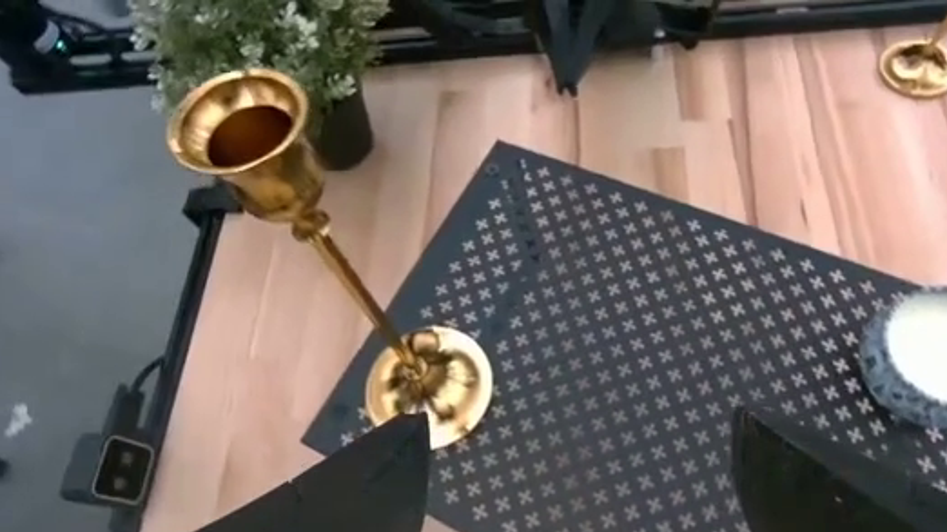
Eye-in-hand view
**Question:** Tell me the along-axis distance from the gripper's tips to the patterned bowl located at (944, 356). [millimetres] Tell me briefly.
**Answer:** About 140 mm.

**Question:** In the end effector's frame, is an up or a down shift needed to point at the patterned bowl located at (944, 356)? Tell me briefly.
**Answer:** It's down.

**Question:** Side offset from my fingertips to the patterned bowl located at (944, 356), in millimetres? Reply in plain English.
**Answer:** 171 mm right to line up with the patterned bowl located at (944, 356).

